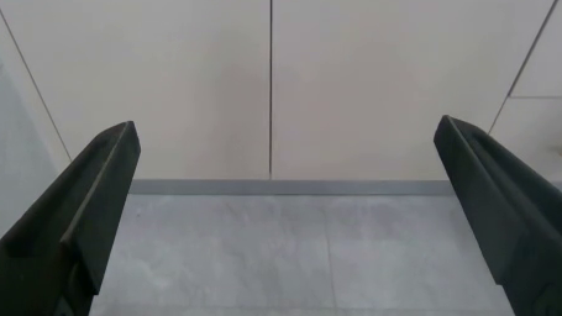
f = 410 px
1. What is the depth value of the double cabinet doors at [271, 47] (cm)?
59 cm
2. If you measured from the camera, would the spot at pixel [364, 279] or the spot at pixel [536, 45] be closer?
the spot at pixel [536, 45]
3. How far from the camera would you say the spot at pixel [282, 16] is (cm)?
55 cm
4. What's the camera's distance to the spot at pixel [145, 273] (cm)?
77 cm
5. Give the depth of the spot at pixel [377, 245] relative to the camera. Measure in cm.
84 cm
